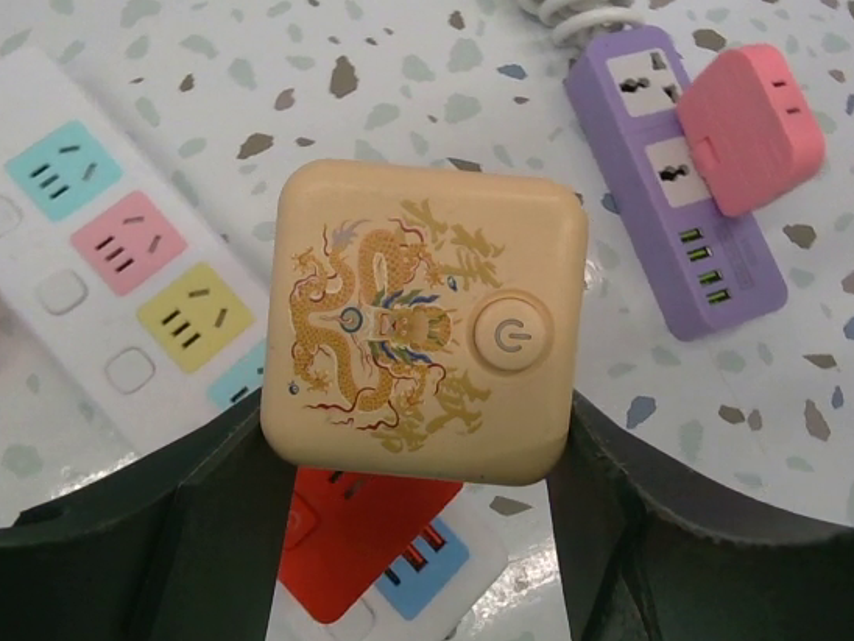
(1) Does a tool sliding straight from the purple power strip at pixel [709, 264] to the plug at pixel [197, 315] move toward the image's left edge? Format: JSON
Solution: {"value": "yes"}
(2) Which vertical edge of the picture, right or left, is furthest from the pink adapter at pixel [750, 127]? Format: JSON
Solution: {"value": "left"}
(3) Turn the picture a quarter turn clockwise: would the purple power strip at pixel [709, 264] be above or below the plug? Format: JSON
Solution: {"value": "below"}
(4) Splitting the picture with one vertical line so the pink adapter and the white power strip at pixel [92, 248] land on different sides, which side gets the white power strip at pixel [92, 248]: right or left? Format: JSON
Solution: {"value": "left"}
